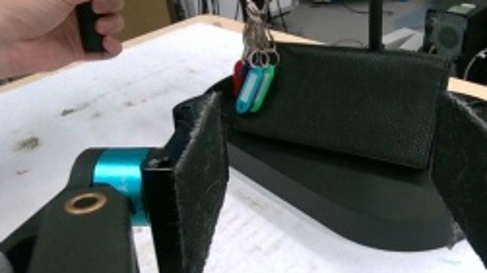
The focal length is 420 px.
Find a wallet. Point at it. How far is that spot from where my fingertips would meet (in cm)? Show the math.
Where the fingertips would meet: at (330, 171), depth ≈ 11.2 cm
Wallet: at (352, 97), depth ≈ 36.2 cm
Ahead = object depth − fingertip depth = 36.2 − 11.2 = 25.0 cm
Right of the fingertips ≈ 3.9 cm
Down from the fingertips ≈ -4.8 cm
Distance = √(ahead² + right² + down²) = √(25.0² + 3.9² + (-4.8)²) = 25.8 cm
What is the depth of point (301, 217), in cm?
31.7
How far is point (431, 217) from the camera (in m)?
0.265
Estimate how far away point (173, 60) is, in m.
0.603
